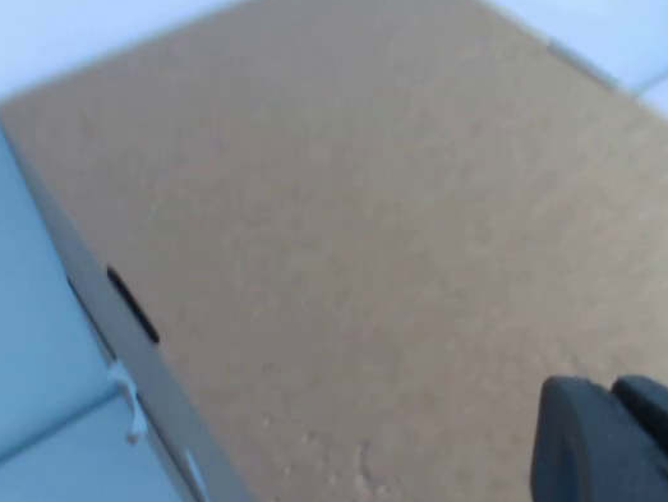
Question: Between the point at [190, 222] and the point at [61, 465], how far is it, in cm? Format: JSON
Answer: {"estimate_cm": 30.1}

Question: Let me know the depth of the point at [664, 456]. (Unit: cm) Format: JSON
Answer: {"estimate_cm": 9.2}

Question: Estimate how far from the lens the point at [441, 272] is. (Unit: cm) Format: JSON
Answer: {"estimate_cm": 35.1}

